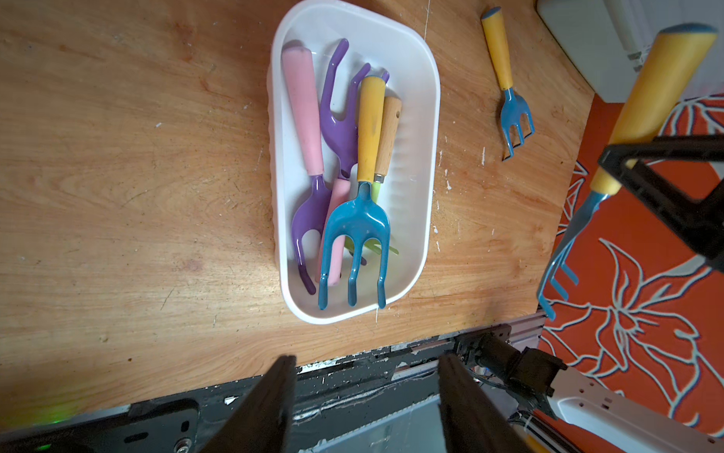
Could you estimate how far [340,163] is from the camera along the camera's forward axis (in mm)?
261

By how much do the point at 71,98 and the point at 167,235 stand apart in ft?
0.330

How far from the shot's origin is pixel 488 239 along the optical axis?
1.577 feet

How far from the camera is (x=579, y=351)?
0.665m

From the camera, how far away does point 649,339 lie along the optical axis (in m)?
0.562

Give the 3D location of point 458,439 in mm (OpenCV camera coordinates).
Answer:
(23, 47, 62)

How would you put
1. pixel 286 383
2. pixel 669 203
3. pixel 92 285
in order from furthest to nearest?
pixel 92 285 > pixel 669 203 > pixel 286 383

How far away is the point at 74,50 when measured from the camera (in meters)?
0.165

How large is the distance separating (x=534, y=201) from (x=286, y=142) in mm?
535

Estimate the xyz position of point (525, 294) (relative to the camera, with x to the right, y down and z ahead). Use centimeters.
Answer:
(38.7, 15.1, 61.8)

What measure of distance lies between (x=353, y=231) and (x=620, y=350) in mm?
744

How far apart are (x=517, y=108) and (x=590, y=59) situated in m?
0.221

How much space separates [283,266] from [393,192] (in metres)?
0.167

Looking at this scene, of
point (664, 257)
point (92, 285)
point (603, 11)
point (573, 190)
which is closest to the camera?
point (92, 285)

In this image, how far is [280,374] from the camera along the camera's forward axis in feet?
0.277

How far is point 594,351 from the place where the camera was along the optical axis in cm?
64.0

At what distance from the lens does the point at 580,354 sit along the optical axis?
663 mm

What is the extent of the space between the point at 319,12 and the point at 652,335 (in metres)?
0.838

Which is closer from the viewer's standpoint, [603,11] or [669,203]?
[669,203]

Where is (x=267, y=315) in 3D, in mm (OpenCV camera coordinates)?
(-99, 87, 275)

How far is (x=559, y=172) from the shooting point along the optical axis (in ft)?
1.918

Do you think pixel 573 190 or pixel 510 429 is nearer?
pixel 510 429

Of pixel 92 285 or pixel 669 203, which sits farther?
pixel 92 285
